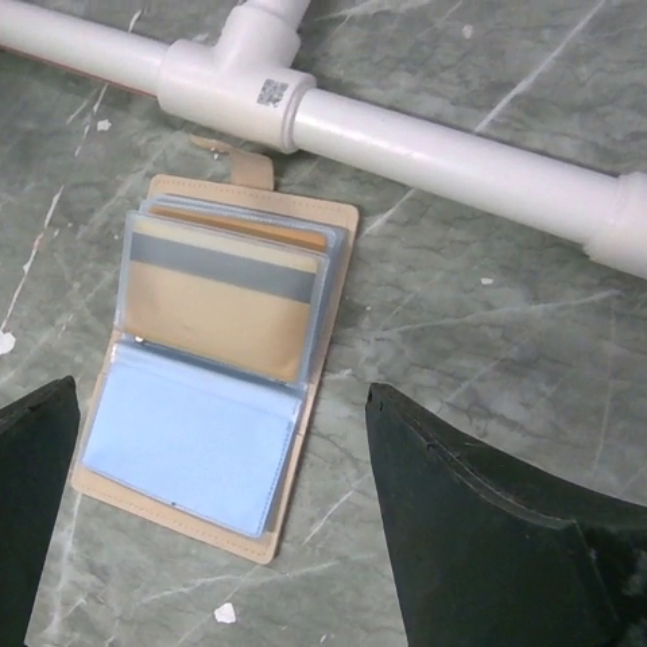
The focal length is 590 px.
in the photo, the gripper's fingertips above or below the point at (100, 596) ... above
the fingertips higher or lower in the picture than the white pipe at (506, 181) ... lower
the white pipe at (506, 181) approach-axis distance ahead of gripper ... 9.7 centimeters
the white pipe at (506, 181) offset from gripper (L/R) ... right by 10.3 centimeters
